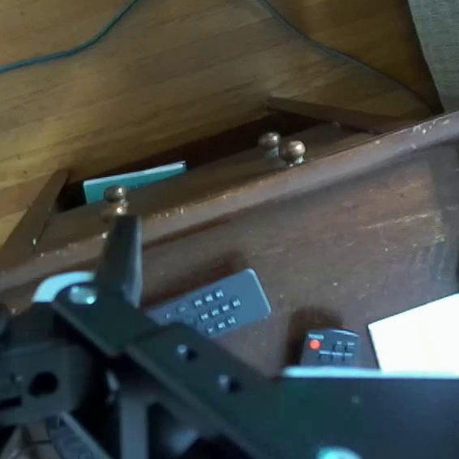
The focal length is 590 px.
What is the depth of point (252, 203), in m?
0.495
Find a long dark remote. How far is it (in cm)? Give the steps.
Location: (331, 344)
Edge pixels: (304, 346), (358, 348)
Apparent size = √((358 − 304)² + (348 − 346)²) = 54 px
Physical size ≈ 4.7 cm
Depth = focal length × physical size ÷ apparent size = 590 × 4.7 ÷ 54 = 51.4 cm
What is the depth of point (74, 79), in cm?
112.1
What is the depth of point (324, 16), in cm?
114.2
